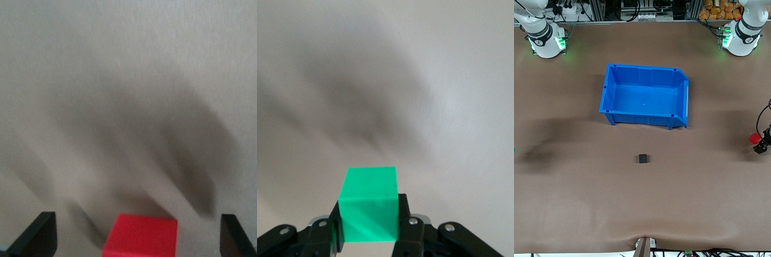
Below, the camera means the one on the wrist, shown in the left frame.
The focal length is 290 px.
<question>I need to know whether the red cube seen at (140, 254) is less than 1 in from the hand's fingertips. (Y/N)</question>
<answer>N</answer>
